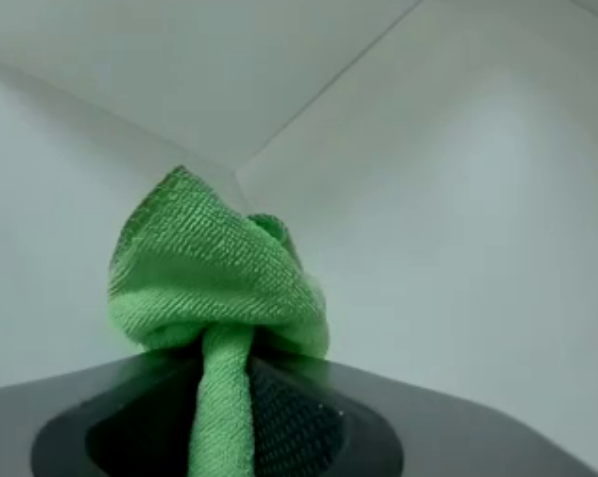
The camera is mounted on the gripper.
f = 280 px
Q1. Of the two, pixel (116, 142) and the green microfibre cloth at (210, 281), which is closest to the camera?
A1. The green microfibre cloth at (210, 281) is closer.

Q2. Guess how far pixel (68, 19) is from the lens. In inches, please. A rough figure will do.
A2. About 4 inches from the camera.

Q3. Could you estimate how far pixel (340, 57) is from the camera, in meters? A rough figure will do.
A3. Roughly 0.21 meters from the viewpoint.

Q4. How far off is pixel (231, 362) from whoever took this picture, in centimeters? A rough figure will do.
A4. About 10 centimeters from the camera.

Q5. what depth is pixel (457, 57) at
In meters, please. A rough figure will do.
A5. Depth: 0.18 meters.

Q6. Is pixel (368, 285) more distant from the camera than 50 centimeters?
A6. no

